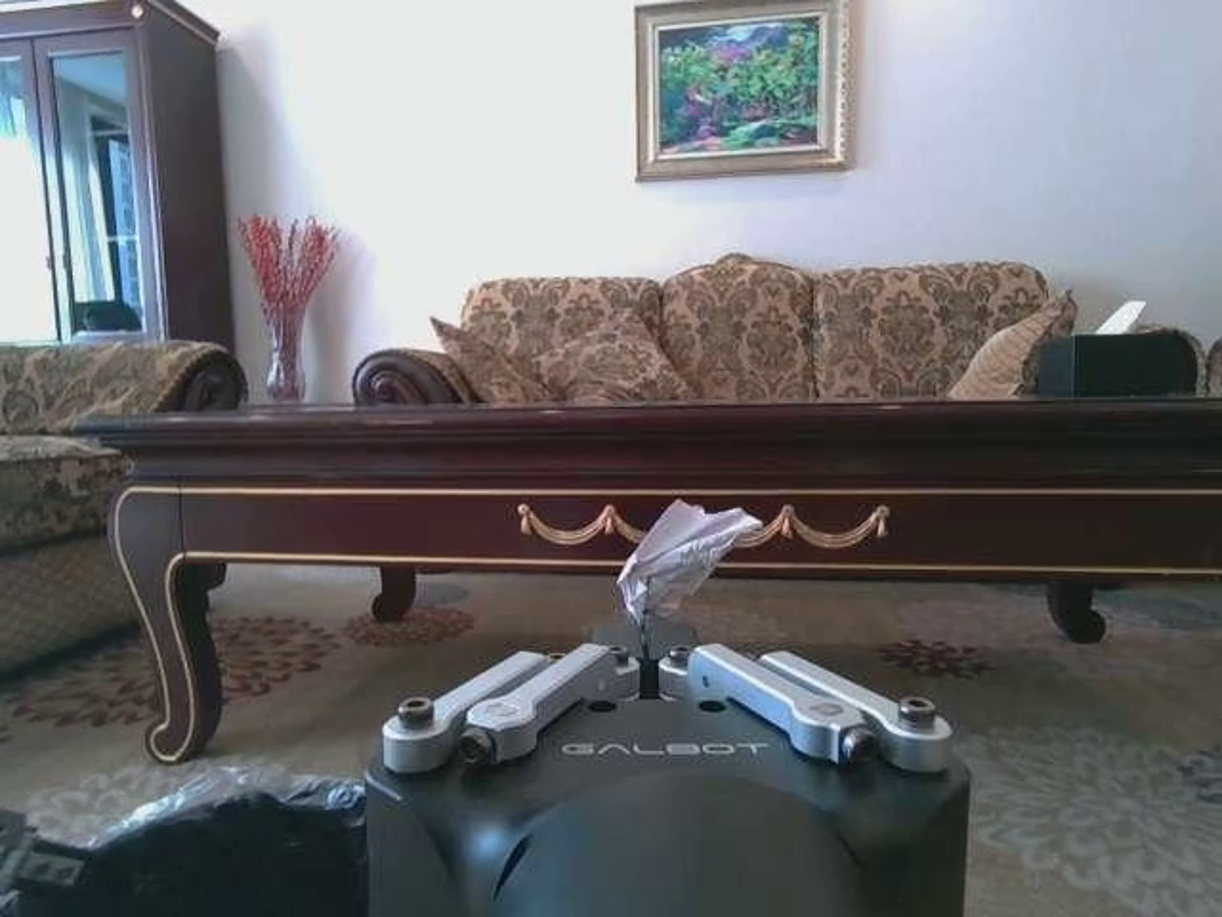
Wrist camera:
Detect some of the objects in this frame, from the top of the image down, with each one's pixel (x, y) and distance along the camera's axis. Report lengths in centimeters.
1. framed painting: [758, 86]; 282.9 cm
2. dark wooden cabinet: [113, 216]; 298.2 cm
3. red dried flower: [287, 268]; 306.9 cm
4. patterned cushion: [524, 319]; 274.4 cm
5. patterned cushion: [737, 327]; 262.9 cm
6. floral patterned sofa: [737, 327]; 262.9 cm
7. patterned cushion: [915, 331]; 249.4 cm
8. patterned cushion: [619, 360]; 250.9 cm
9. black tissue box: [1131, 363]; 99.1 cm
10. patterned cushion: [1005, 367]; 208.7 cm
11. patterned cushion: [495, 381]; 231.1 cm
12. glass vase: [285, 383]; 306.5 cm
13. patterned cushion: [42, 390]; 174.8 cm
14. patterned cushion: [50, 488]; 135.5 cm
15. dark wooden coffee table: [1075, 497]; 85.6 cm
16. floral patterned sofa: [62, 587]; 145.5 cm
17. patterned cushion: [62, 595]; 145.6 cm

